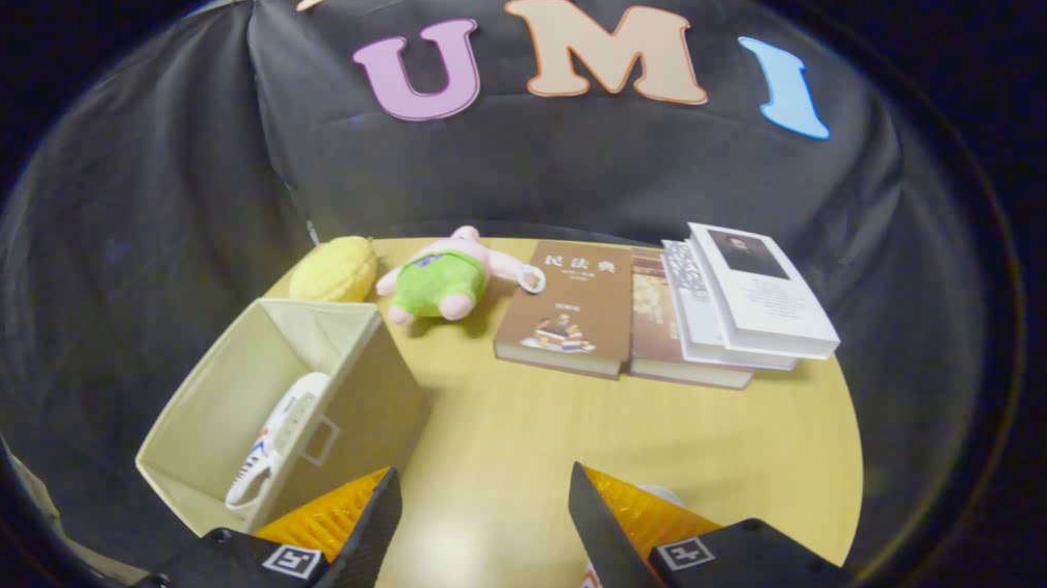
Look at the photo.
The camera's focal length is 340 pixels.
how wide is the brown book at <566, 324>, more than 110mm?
Yes
